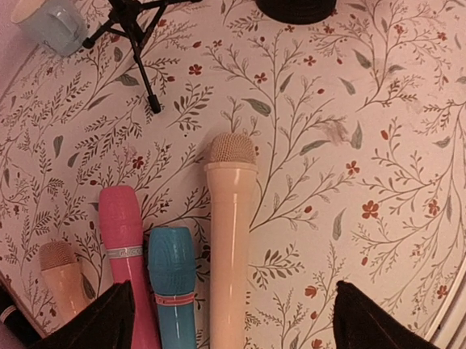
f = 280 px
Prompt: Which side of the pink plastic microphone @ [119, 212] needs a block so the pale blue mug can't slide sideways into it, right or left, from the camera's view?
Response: Left

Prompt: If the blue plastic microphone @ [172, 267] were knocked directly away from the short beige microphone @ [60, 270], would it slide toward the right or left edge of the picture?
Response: Right

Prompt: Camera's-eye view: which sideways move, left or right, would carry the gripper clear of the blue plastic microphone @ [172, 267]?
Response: Right

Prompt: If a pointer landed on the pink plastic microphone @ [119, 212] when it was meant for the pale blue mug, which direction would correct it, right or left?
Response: Left

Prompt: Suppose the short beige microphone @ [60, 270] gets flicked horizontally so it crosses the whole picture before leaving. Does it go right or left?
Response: Right

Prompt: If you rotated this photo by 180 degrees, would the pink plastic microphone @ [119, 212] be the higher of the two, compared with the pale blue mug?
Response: Yes

